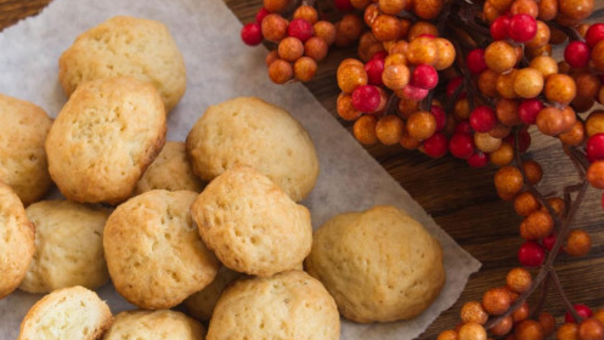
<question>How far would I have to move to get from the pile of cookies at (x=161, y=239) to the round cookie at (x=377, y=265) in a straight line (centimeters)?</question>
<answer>~8.1 cm.</answer>
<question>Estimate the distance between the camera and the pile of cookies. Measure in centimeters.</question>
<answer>~46.5 cm.</answer>
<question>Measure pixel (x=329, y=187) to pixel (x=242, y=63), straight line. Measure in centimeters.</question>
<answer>~6.6 cm.</answer>
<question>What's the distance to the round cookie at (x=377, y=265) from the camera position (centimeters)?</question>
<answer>~47.8 cm.</answer>
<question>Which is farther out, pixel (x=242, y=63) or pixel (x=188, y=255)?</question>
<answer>Pixel (x=242, y=63).</answer>
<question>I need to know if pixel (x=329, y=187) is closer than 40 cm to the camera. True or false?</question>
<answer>False.</answer>
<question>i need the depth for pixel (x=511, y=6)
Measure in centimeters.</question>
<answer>~42.9 cm.</answer>
